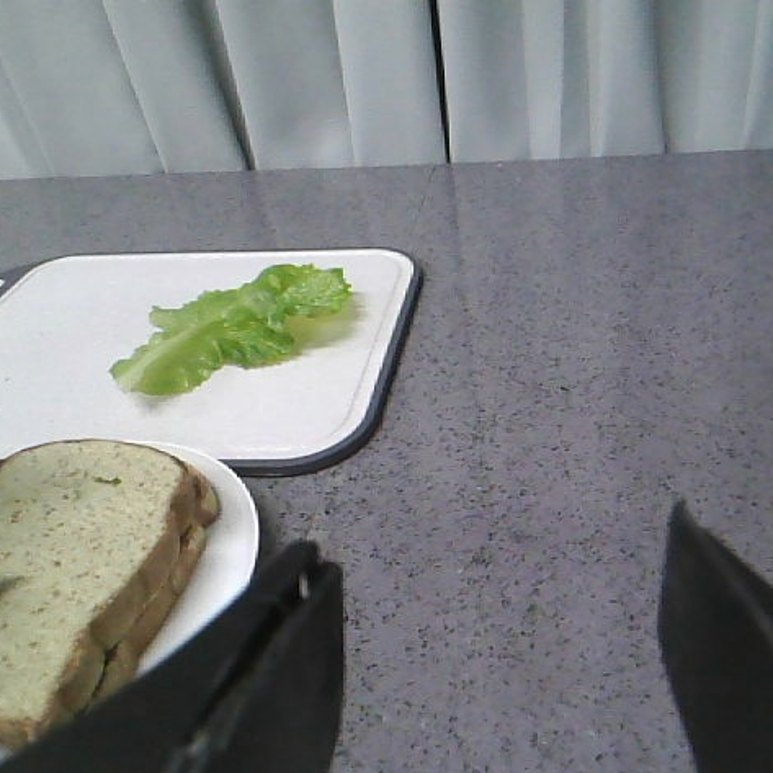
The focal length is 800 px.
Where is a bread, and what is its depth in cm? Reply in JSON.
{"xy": [95, 523], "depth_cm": 34.2}
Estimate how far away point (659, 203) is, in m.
0.656
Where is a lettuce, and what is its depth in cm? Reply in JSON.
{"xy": [244, 326], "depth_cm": 50.2}
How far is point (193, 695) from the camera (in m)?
0.075
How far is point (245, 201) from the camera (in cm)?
72.2
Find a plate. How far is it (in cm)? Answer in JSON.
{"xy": [221, 576], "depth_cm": 35.7}
